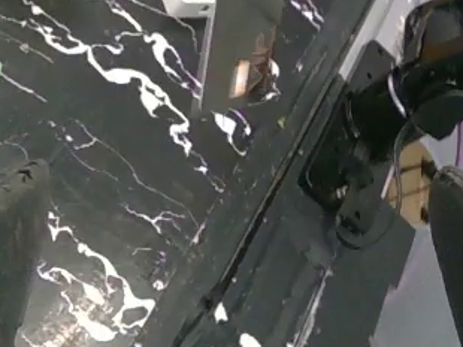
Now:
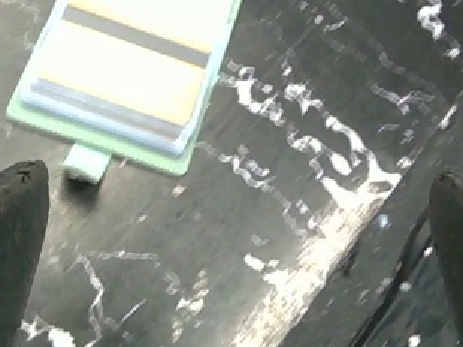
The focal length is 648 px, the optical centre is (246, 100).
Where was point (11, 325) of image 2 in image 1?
on the gripper
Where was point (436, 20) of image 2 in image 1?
[184, 138]
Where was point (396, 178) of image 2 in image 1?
[150, 303]
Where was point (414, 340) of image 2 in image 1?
out of view
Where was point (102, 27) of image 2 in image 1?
out of view
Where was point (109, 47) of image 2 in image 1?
out of view
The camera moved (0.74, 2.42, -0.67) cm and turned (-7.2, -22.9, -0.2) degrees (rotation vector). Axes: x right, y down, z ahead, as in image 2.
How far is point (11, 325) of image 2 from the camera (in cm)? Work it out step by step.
In image 1: it moves with the camera, so can't triangulate
Depth by eye ~ 12.8 cm
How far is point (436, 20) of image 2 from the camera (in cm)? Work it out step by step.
In image 1: (184, 138)
Lens distortion: small
Without the rotation = (184, 138) rotated by (7.2, 22.9, 0.2) degrees = (450, 55)
Disparity in y = 55 - 20 = 35 px
Pixels from centre = 55 - 100 = -45 px
Depth = (focal length * move down - pixels from centre * move ahead) / disparity = (648 * 2.42 - (-45) * (-0.67)) / 35 = (1568.16 - 30.15) / 35 = 1538.01 / 35 = 43.9 cm
